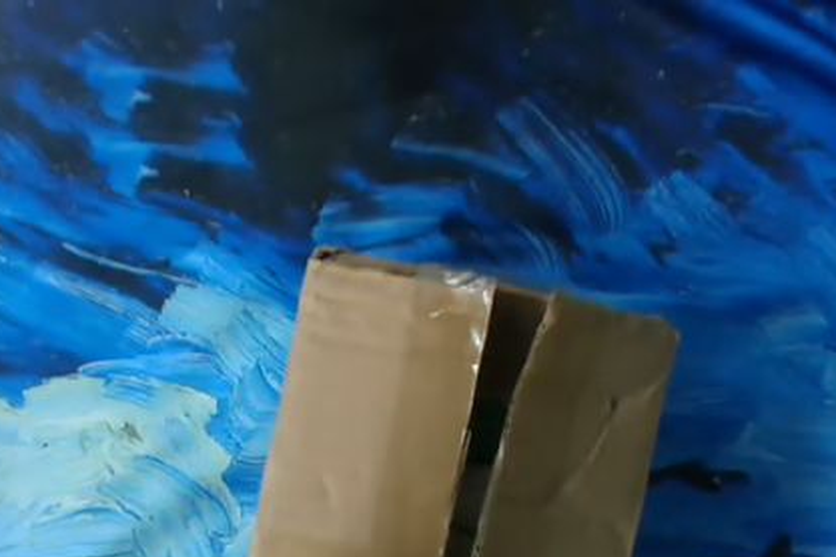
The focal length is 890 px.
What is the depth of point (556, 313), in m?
0.249
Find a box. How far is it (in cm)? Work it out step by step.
Pixel: (474, 393)
Edges: (278, 419), (641, 492)
Apparent size = √((641 − 278)² + (492 − 419)²) = 370 px
Real size ≈ 11.0 cm
Depth = focal length × real size ÷ apparent size = 890 × 11.0 ÷ 370 = 26.5 cm
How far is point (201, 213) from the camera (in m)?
0.405
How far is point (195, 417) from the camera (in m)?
0.403
